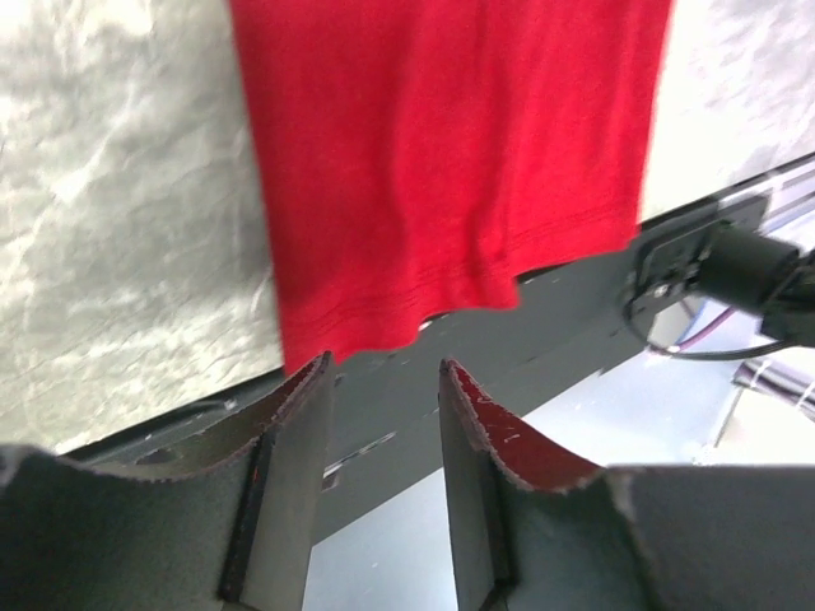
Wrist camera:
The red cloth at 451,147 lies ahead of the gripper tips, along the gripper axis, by 11 cm.
